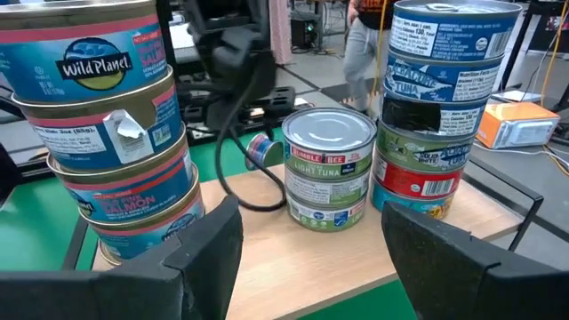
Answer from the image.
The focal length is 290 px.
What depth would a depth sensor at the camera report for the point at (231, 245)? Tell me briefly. Approximately 0.089 m.
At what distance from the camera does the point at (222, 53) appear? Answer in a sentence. I'd say 0.337 m.
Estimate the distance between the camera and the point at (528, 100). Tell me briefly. Somewhere near 2.552 m.
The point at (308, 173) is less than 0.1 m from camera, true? No.
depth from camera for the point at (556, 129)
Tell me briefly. 2.429 m or so.
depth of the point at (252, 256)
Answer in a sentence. It's roughly 0.263 m from the lens.
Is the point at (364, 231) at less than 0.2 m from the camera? No.
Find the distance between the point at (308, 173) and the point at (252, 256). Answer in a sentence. It's about 0.093 m.
